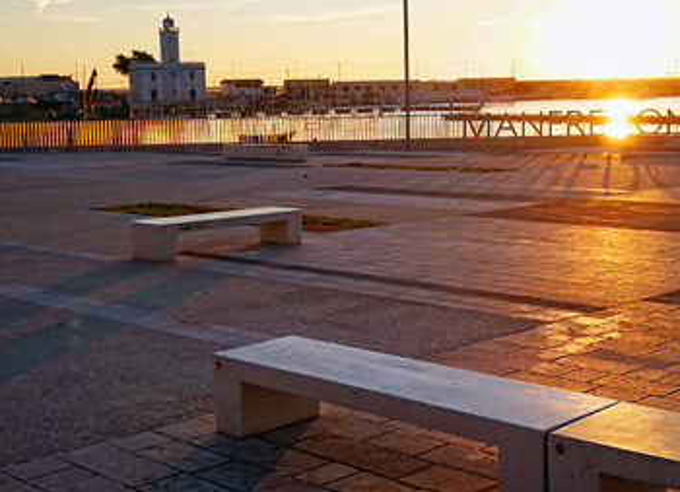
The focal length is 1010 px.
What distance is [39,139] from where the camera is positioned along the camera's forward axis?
45321 mm

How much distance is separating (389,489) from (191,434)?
4.54ft

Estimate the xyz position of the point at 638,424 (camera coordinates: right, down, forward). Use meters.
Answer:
(1.32, 0.79, 4.56)

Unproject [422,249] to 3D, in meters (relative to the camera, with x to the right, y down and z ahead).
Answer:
(1.02, 0.05, 12.61)

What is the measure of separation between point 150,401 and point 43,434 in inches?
31.2

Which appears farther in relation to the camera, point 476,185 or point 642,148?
point 642,148

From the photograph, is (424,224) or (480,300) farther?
(424,224)

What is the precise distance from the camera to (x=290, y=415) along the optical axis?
5.98 m

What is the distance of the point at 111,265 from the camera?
1170 centimetres

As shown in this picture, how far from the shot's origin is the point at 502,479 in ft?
15.1

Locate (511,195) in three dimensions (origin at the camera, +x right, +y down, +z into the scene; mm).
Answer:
(3251, -960, 19229)

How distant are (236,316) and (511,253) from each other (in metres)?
4.54

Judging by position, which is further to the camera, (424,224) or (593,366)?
(424,224)

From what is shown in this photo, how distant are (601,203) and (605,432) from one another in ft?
45.1

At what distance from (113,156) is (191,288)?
27.2 meters

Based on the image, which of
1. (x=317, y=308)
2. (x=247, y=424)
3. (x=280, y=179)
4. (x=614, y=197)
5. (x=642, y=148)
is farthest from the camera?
(x=642, y=148)

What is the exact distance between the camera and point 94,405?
6371mm

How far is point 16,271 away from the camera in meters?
11.4

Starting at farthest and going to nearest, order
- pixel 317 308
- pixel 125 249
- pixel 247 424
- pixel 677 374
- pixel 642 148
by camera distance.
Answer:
pixel 642 148 > pixel 125 249 > pixel 317 308 > pixel 677 374 > pixel 247 424

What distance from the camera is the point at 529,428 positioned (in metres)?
4.48

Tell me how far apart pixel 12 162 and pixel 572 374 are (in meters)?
29.0

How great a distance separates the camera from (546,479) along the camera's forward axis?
14.7 ft

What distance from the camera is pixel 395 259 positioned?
1189cm
